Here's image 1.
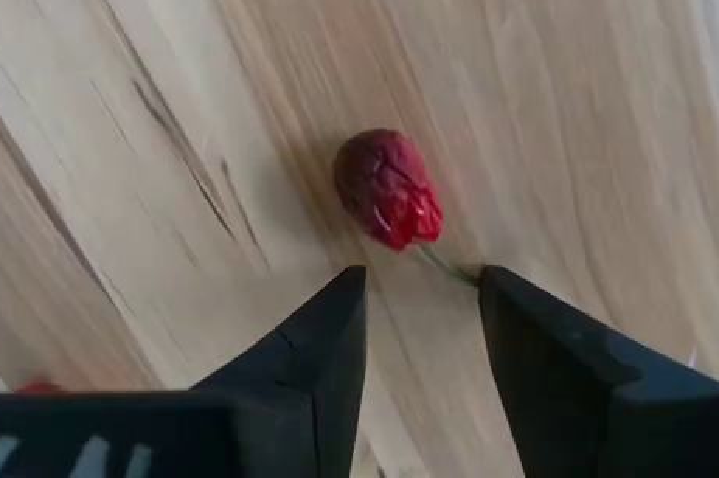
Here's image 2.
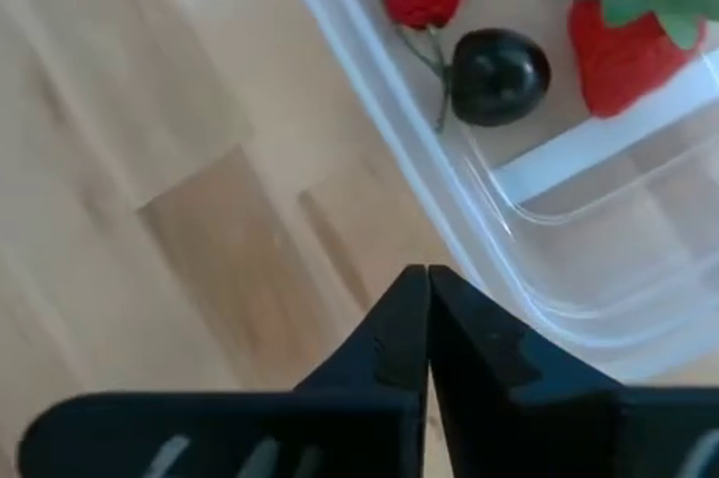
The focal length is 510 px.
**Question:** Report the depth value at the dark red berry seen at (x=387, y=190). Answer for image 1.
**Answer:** I'd estimate 3.6 inches.

